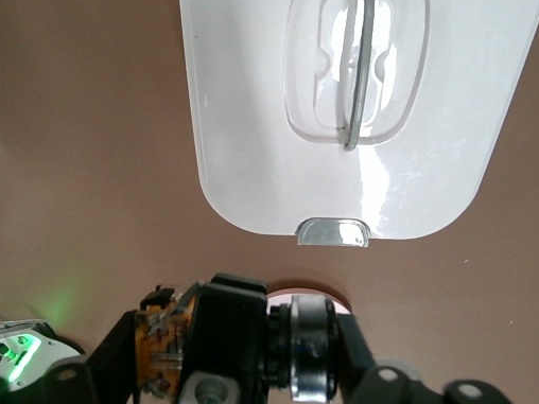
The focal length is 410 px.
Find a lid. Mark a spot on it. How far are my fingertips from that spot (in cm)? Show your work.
Where the fingertips would meet: at (239, 343), depth: about 16.4 cm
Lid: at (354, 56), depth: about 28.5 cm
Ahead = object depth - fingertip depth = 28.5 - 16.4 = 12.1 cm
Right of the fingertips: about 7.2 cm
Down from the fingertips: about -15.3 cm
Straight-line distance = sqrt(ahead^2 + right^2 + down^2) = sqrt(12.1^2 + 7.2^2 + (-15.3)^2) = 20.8 cm
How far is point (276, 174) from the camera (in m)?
0.34
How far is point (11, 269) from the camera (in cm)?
64.5
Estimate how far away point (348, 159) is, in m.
0.33
